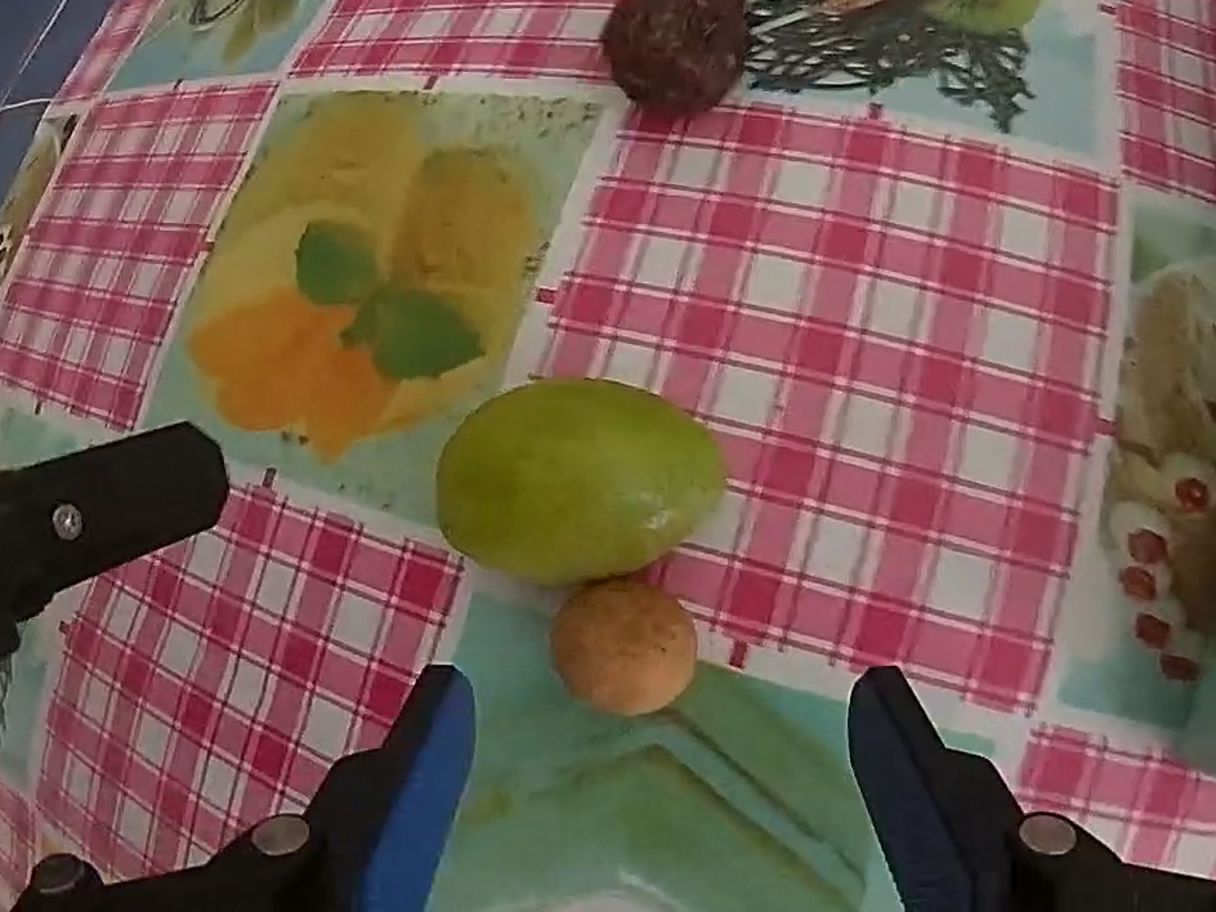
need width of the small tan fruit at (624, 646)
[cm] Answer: 2.7 centimetres
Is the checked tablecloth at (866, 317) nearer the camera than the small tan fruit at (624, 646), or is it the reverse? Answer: The small tan fruit
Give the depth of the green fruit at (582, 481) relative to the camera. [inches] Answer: 5.3 inches
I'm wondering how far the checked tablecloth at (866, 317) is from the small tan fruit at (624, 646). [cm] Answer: 8.5 centimetres
